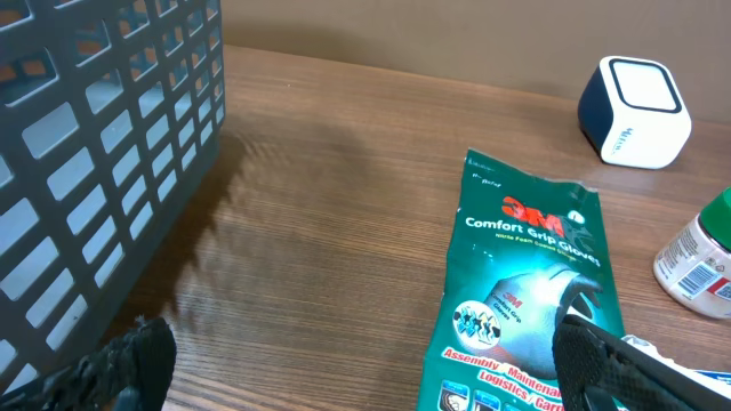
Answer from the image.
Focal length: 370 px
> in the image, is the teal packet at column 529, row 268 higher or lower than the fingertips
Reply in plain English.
The teal packet at column 529, row 268 is higher in the image.
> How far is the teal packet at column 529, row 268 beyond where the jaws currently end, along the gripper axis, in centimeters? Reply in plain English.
15.7 cm from the fingertips.
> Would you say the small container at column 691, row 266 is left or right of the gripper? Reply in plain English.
Right for the small container at column 691, row 266.
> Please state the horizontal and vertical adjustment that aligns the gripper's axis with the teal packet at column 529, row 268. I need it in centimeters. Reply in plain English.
Move the gripper 12.2 cm right and 9.1 cm down.
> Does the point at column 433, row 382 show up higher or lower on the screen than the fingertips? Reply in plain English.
In the photo, the point at column 433, row 382 appears lower than the fingertips.
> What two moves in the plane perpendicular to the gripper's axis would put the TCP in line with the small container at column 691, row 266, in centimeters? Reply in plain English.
Move 24.5 cm right and 9.0 cm down.
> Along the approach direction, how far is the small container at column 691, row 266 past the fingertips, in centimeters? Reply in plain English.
Approximately 15.7 cm.
